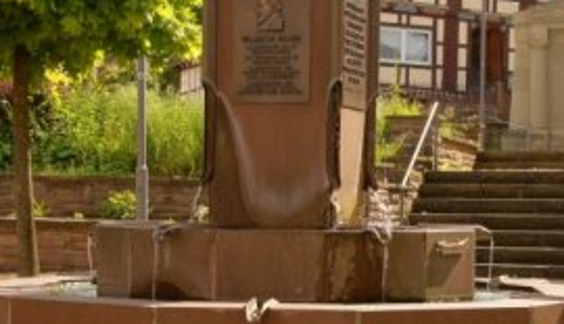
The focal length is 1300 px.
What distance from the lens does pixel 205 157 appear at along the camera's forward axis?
289 inches

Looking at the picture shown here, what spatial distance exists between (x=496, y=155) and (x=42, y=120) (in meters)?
7.83

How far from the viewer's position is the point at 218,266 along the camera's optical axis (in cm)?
666

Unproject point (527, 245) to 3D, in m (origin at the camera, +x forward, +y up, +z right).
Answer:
(17.81, -1.14, 3.36)

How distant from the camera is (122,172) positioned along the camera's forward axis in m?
19.1

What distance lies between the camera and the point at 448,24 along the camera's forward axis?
147 feet

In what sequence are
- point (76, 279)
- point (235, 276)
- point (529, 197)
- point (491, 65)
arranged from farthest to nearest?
1. point (491, 65)
2. point (529, 197)
3. point (76, 279)
4. point (235, 276)

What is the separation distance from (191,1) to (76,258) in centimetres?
634

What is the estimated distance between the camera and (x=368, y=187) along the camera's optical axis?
25.5 feet

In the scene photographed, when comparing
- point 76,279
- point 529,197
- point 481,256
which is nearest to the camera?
point 76,279

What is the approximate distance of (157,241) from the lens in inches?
266

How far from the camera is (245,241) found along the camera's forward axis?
6601 mm

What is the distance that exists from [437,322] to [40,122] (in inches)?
614

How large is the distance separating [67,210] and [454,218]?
556 centimetres

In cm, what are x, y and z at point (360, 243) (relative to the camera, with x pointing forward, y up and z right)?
(659, -41, 40)

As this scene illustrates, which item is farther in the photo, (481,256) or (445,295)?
(481,256)

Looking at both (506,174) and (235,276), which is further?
(506,174)

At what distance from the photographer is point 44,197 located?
18391mm

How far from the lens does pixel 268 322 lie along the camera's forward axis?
19.1 ft

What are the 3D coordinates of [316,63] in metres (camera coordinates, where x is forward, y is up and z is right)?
(7.14, 0.54, 0.19)

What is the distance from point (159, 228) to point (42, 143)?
13897 millimetres

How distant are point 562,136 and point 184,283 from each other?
20.0 m

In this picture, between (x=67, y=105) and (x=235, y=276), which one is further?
(x=67, y=105)
